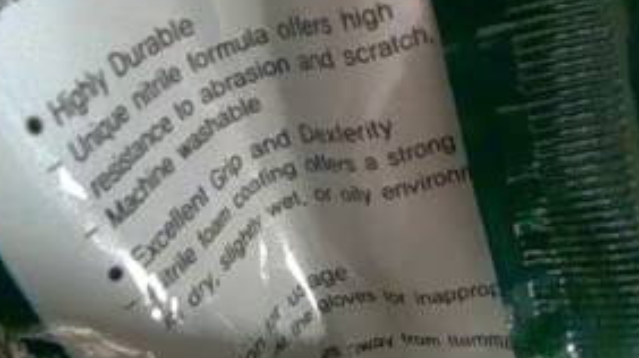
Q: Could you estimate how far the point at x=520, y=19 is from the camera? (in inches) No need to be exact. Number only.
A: 3
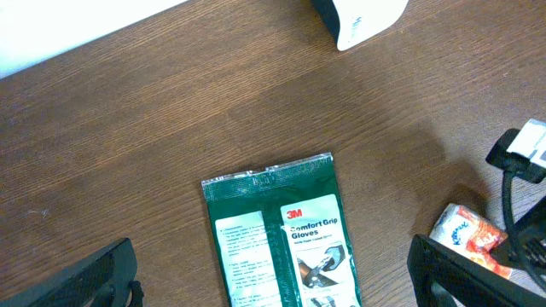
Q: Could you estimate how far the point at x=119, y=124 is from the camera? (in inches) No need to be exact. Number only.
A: 13
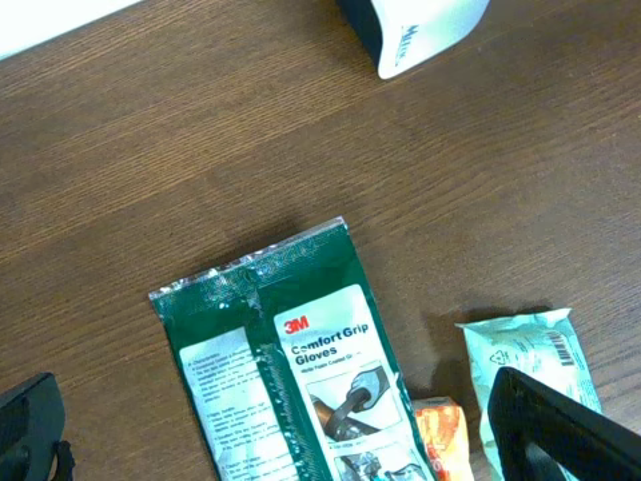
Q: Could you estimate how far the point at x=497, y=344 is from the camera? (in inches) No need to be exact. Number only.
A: 11
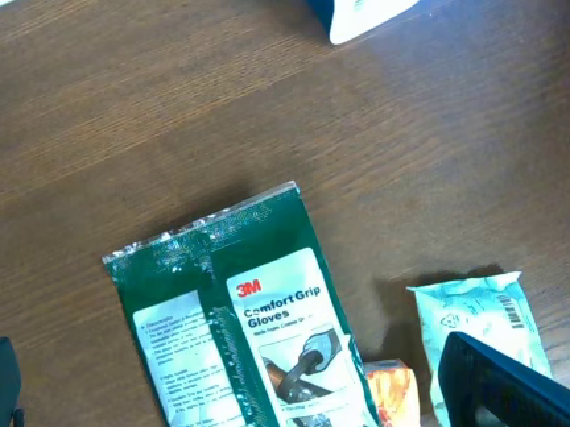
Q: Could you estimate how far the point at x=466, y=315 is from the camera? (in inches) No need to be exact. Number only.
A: 11
